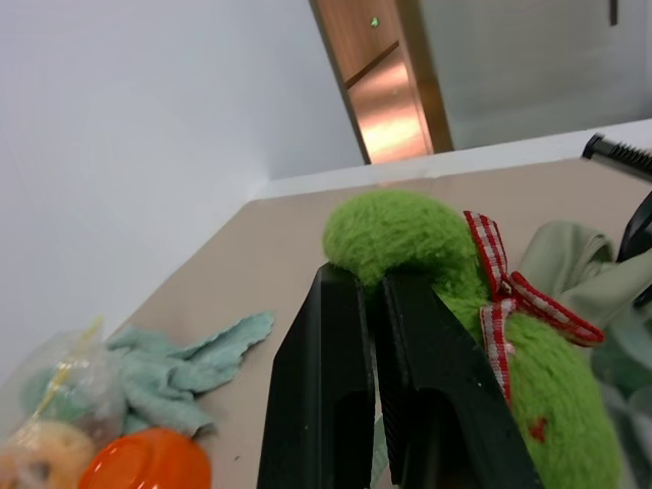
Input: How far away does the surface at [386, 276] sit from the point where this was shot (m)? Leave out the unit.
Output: 0.083
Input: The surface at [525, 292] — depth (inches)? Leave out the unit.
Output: 3.6
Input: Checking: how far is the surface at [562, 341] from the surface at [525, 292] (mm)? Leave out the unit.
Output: 13
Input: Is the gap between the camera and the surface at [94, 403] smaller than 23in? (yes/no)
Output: yes
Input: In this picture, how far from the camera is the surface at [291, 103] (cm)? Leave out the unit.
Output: 96.9
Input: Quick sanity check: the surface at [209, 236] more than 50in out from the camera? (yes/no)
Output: no
